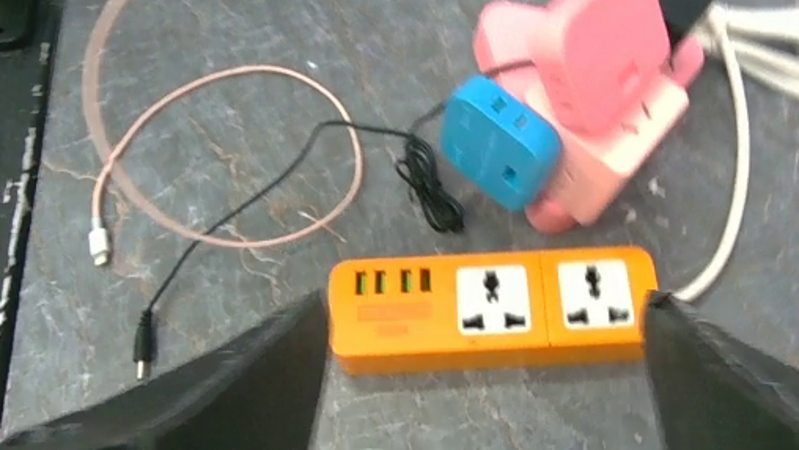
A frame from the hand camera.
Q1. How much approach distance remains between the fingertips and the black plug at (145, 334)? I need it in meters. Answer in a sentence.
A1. The forward distance from the fingertips along the approach axis to the black plug at (145, 334) is 0.092 m.

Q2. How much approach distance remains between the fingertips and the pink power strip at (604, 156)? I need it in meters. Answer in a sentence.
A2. The forward distance from the fingertips along the approach axis to the pink power strip at (604, 156) is 0.131 m.

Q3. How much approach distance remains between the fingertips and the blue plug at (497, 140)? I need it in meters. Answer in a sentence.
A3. The forward distance from the fingertips along the approach axis to the blue plug at (497, 140) is 0.144 m.

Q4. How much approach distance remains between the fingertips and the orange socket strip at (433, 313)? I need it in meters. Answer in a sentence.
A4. The forward distance from the fingertips along the approach axis to the orange socket strip at (433, 313) is 0.091 m.

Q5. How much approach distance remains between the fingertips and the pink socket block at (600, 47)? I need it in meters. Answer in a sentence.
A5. The forward distance from the fingertips along the approach axis to the pink socket block at (600, 47) is 0.149 m.

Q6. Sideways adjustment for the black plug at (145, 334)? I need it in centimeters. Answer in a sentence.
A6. The left/right displacement of the black plug at (145, 334) relative to the tool tip is 17.2 cm left.

